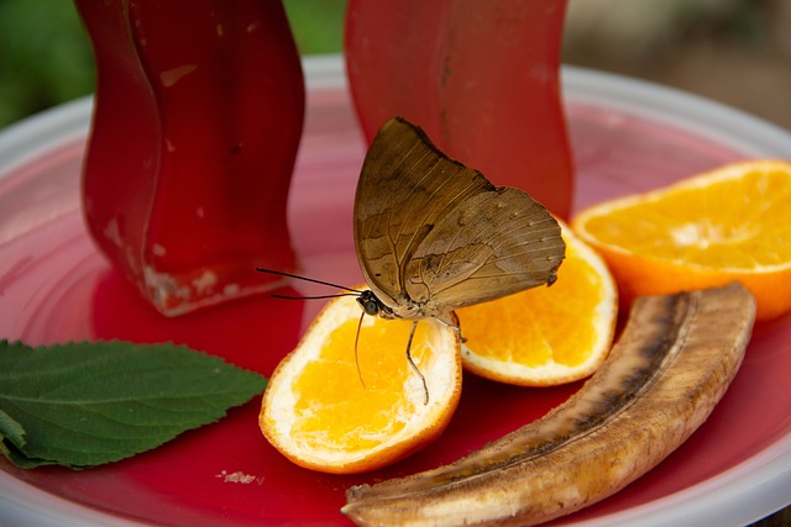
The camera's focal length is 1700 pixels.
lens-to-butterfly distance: 0.496 meters
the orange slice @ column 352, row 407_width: 0.063 meters
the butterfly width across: 0.063 meters
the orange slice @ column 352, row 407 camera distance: 0.502 meters
